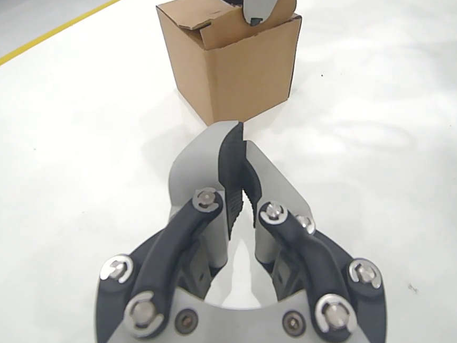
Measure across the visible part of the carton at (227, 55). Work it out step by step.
Real size ≈ 11.2 cm
Opposite edges: (171, 68), (297, 41)
Apparent size = sqrt((297 - 171)^2 + (68 - 41)^2) = 129 px
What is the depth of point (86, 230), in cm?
17.4
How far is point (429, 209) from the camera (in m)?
0.177
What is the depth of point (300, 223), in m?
0.083
